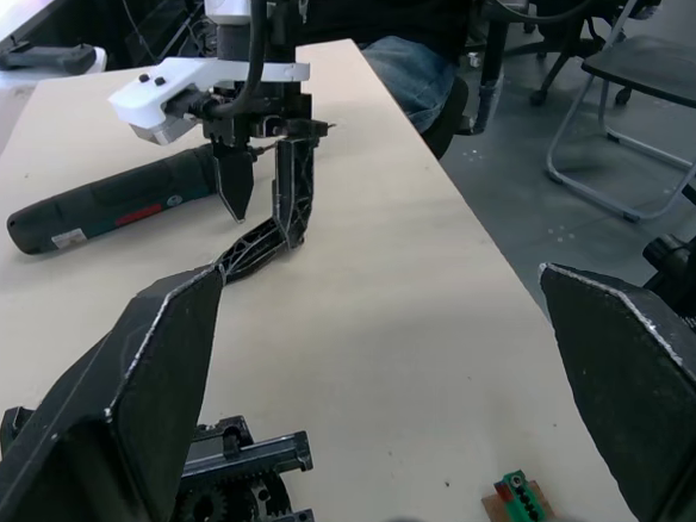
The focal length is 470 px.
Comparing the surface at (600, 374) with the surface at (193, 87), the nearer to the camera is the surface at (600, 374).
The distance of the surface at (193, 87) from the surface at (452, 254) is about 19.3 cm.
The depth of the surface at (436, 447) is 23.3 cm.
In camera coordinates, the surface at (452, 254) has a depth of 32.2 cm.
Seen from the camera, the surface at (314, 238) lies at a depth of 33.9 cm.
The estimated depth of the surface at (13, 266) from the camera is 33.1 cm.
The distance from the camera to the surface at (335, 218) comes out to 35.3 cm.
